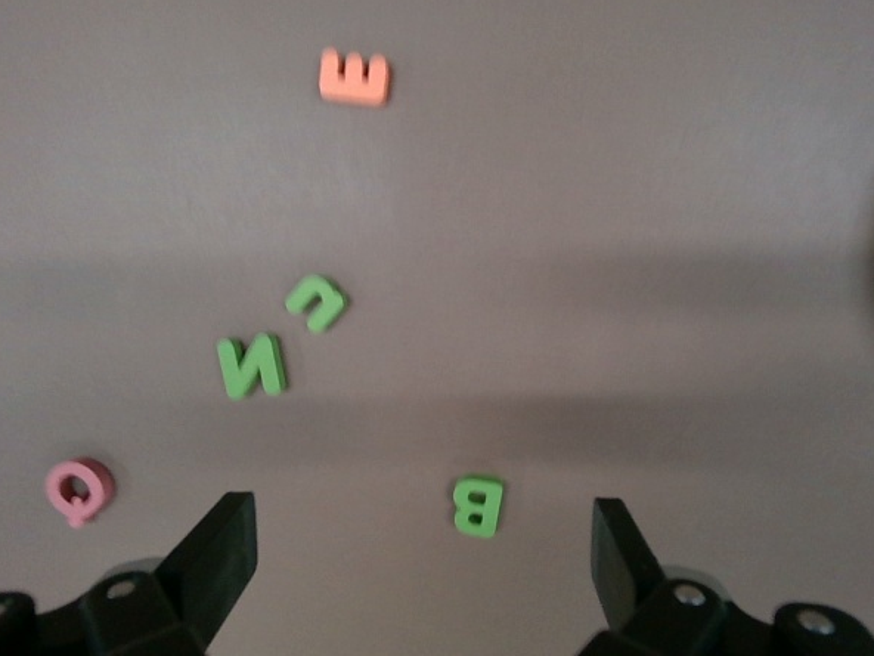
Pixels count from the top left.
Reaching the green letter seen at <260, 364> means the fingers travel 93 millimeters to the left, 22 millimeters up and 133 millimeters forward.
